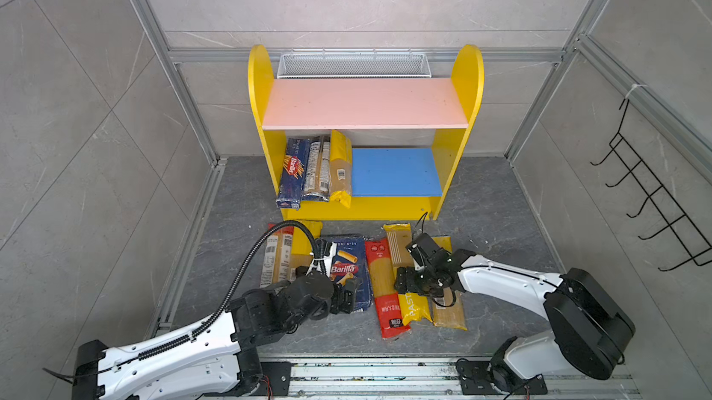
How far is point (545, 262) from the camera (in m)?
0.952
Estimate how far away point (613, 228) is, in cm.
81.9
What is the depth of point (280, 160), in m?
0.970
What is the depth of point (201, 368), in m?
0.582
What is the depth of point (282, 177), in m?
0.927
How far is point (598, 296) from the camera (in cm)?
46.1
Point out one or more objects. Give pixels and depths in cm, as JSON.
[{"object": "blue Barilla spaghetti box", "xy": [291, 183], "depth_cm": 91.4}, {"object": "yellow shelf unit", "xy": [418, 125], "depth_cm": 73.2}, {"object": "aluminium base rail", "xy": [376, 389], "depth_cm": 74.1}]
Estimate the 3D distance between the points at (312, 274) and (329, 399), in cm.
39.3
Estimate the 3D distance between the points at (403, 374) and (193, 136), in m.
1.018
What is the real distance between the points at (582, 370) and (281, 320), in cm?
46.6
